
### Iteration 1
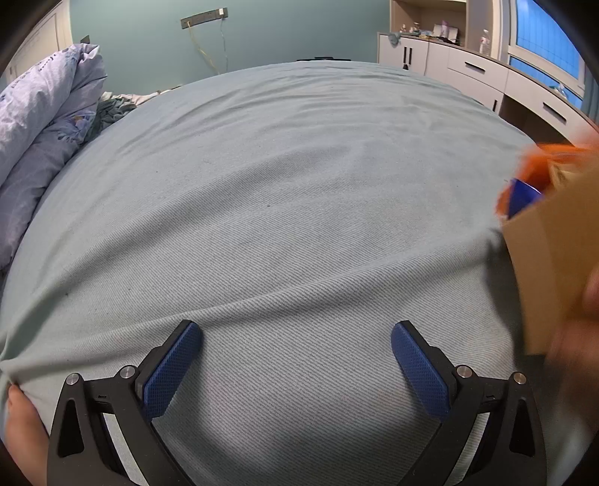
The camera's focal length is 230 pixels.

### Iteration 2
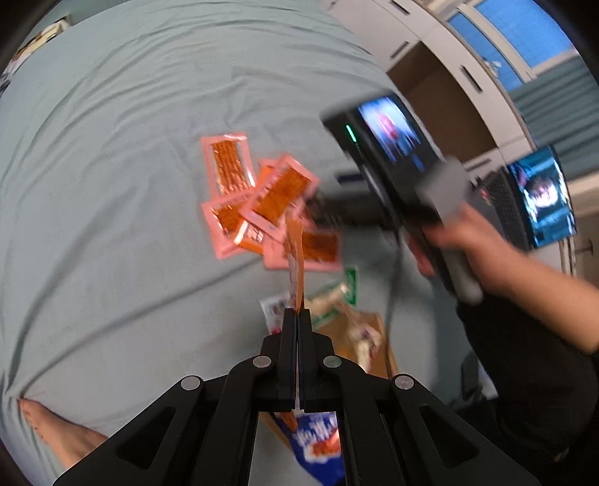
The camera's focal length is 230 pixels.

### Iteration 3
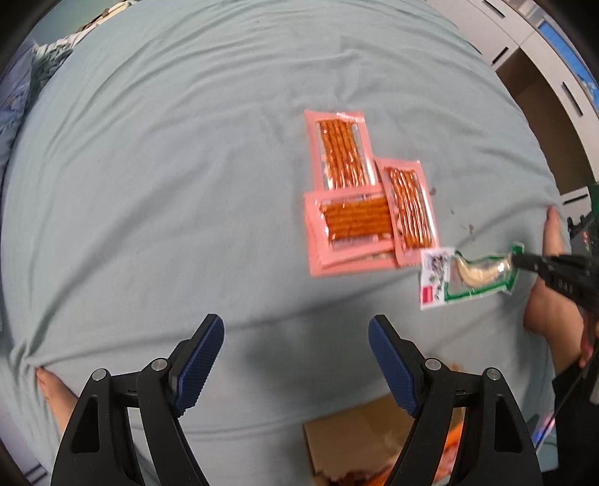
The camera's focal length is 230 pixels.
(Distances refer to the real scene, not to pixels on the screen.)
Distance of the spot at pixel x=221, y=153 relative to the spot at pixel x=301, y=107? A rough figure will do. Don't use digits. ten centimetres
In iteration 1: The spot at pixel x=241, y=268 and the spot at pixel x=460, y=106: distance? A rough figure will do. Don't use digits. sixty centimetres
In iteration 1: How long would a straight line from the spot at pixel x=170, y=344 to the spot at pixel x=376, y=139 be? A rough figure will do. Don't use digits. twenty-six centimetres
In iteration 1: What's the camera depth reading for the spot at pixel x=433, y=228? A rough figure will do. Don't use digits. fourteen centimetres
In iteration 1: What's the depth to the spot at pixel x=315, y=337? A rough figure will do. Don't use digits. ten centimetres
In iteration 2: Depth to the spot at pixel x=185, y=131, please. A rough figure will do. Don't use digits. twenty-seven centimetres
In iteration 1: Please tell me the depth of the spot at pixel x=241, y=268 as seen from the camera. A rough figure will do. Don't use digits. thirteen centimetres
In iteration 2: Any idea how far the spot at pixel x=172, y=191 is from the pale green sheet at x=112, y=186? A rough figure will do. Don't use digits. nine centimetres
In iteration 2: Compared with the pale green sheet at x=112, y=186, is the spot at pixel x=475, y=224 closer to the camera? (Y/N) Y
